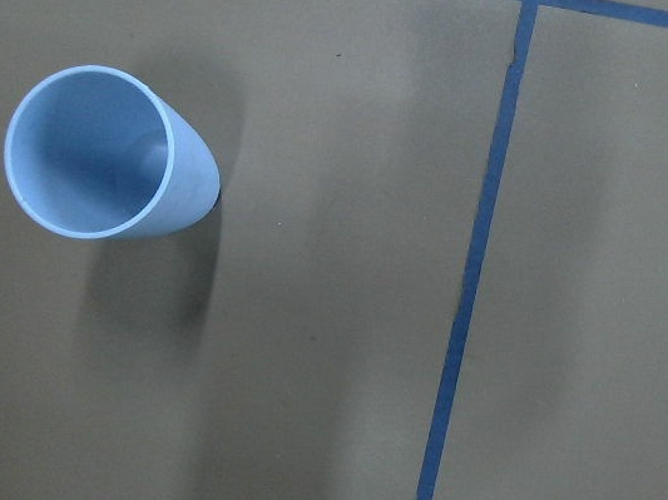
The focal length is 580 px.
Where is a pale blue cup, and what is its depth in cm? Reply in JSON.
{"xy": [104, 163], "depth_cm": 33.7}
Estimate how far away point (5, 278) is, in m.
0.368
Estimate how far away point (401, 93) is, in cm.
35.9
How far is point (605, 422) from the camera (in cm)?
34.5
